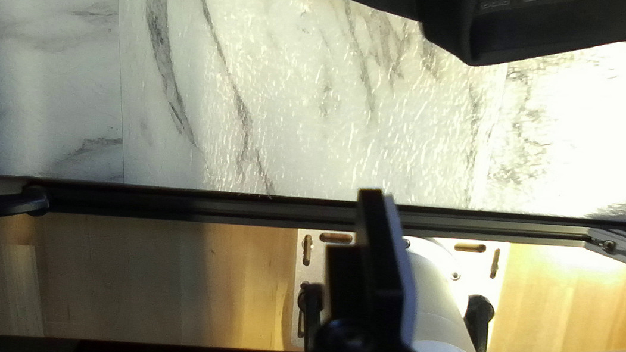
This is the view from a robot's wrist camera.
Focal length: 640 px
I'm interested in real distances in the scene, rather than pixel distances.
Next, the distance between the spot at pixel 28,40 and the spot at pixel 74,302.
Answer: 24.0 cm
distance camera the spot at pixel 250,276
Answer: 58.3 cm
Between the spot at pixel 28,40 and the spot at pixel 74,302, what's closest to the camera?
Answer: The spot at pixel 28,40
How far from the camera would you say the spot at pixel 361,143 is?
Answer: 53.7 cm
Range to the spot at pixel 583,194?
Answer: 54.9 cm
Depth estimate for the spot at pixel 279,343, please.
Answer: 60.6 cm
